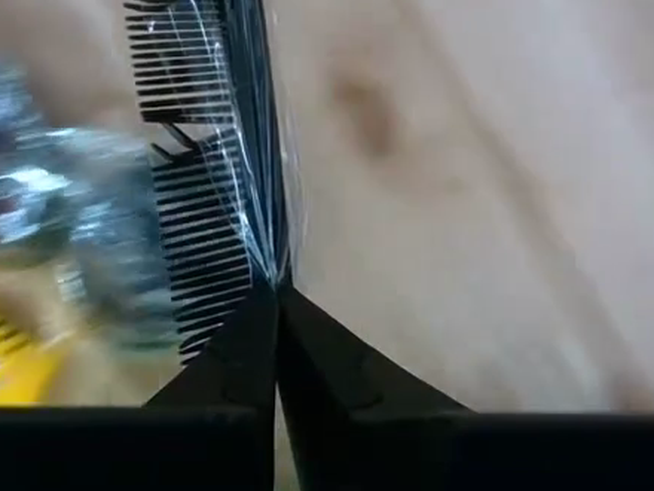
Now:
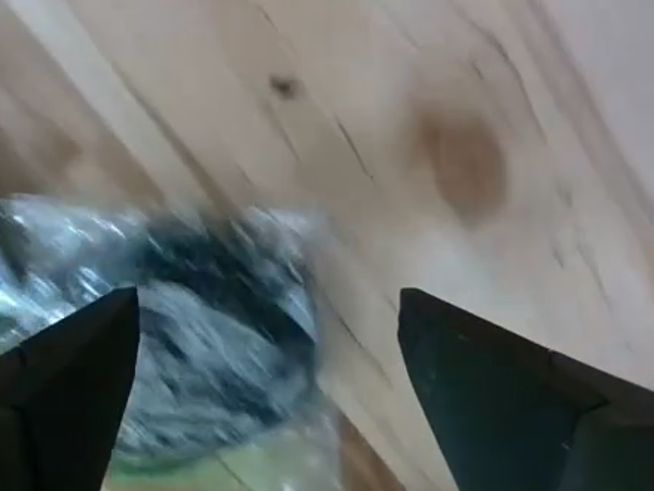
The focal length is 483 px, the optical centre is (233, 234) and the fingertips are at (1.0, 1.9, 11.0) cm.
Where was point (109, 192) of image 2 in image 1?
[124, 127]
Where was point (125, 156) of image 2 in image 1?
[139, 102]
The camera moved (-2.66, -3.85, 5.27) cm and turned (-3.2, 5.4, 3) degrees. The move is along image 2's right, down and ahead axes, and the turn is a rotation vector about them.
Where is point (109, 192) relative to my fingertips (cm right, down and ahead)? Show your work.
Same point in image 1: (124, 127)
Lens distortion: small
Corrected for the turn = (124, 127) rotated by (3.2, -5.4, -3) degrees = (67, 102)
Disparity in y = 102 - 192 = -90 px
Pixels from centre = 102 - 234 = -132 px
Depth = (focal length * move down - pixels from centre * move ahead) / disparity = (483 * (-3.85) - (-132) * 5.27) / (-90) = (-1859.55 - (-695.64)) / (-90) = -1163.91 / (-90) = 12.9 cm
Right of the camera = (x - centre x) * depth / focal length = (109 - 233) * 12.9 / 483 = -3.3 cm
Down from the camera = (y - centre y) * depth / focal length = (192 - 234) * 12.9 / 483 = -1.1 cm
From the fingertips = (right, down, depth) - fingertips = (-3.3, -1.1, 12.9) - (1.0, 1.9, 11.0) = (-4.3, -3.0, 1.9) cm
Would the fingertips close on that exact spot? no
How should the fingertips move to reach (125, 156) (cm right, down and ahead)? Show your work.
Same point in image 1: (139, 102)
Lens distortion: small
Corrected for the turn = (139, 102) rotated by (3.2, -5.4, -3) degrees = (81, 75)
Disparity in y = 75 - 156 = -81 px
Pixels from centre = 75 - 234 = -159 px
Depth = (focal length * move down - pixels from centre * move ahead) / disparity = (483 * (-3.85) - (-159) * 5.27) / (-81) = (-1859.55 - (-837.93)) / (-81) = -1021.62 / (-81) = 12.6 cm
Right of the camera = (x - centre x) * depth / focal length = (125 - 233) * 12.6 / 483 = -2.8 cm
Down from the camera = (y - centre y) * depth / focal length = (156 - 234) * 12.6 / 483 = -2.0 cm
From the fingertips = (right, down, depth) - fingertips = (-2.8, -2.0, 12.6) - (1.0, 1.9, 11.0) = (-3.8, -3.9, 1.6) cm
Would the fingertips close on that exact spot? no
